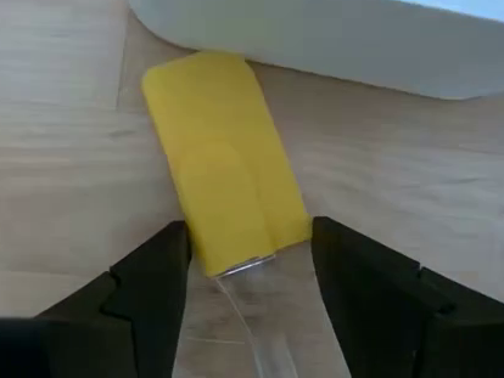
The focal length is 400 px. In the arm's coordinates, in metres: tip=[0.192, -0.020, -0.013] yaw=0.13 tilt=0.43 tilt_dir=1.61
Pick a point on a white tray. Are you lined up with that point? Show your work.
White tray: pixel (351, 13)
Where the gripper would land: (245, 231)
Offset right in the image ≈ 0.016 m
Offset up in the image ≈ 0.043 m
Image right, in the arm's axes = (cos(yaw), sin(yaw)) = (cos(0.13), sin(0.13)) = (0.992, 0.130)
Image up, in the arm's axes = (-sin(yaw), cos(yaw)) = (-0.130, 0.992)
Move = offset right × image right + offset up × image up = 0.016 × (0.992, 0.130) + 0.043 × (-0.130, 0.992) = (0.010, 0.045) m
Target = tip + move = (0.192, -0.020) + (0.010, 0.045) = (0.202, 0.025) m
Distance to move = √(0.010² + 0.045²) = 0.046 m
Lined up (within 0.02 m)? 0.046 ≥ 0.02, so no
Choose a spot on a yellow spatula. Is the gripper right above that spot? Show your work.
Yellow spatula: pixel (224, 193)
Where the gripper would land: (245, 231)
Offset right in the image ≈ -0.006 m
Offset up in the image ≈ 0.010 m
Image right, in the arm's axes = (cos(yaw), sin(yaw)) = (cos(0.13), sin(0.13)) = (0.992, 0.130)
Image up, in the arm's axes = (-sin(yaw), cos(yaw)) = (-0.130, 0.992)
Move = offset right × image right + offset up × image up = -0.006 × (0.992, 0.130) + 0.010 × (-0.130, 0.992) = (-0.007, 0.009) m
Target = tip + move = (0.192, -0.020) + (-0.007, 0.009) = (0.185, -0.011) m
Distance to move = √((-0.007)² + 0.009²) = 0.011 m
Lined up (within 0.02 m)? 0.011 < 0.02, so yes
